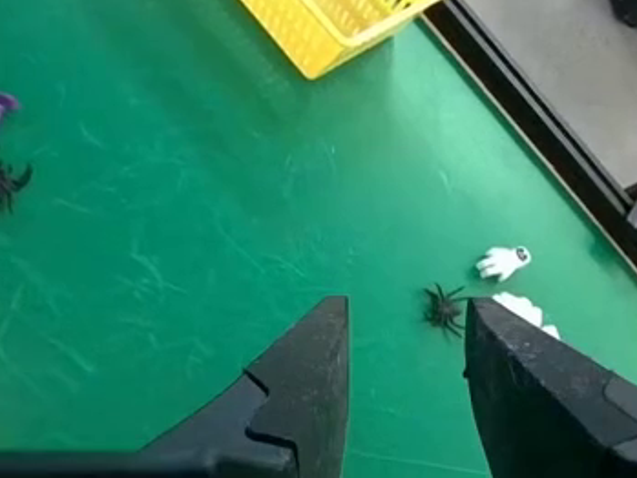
**Question:** What's the distance from the claw tips to the black spider at [444, 309]? No need to be exact.
**Answer:** 23 centimetres

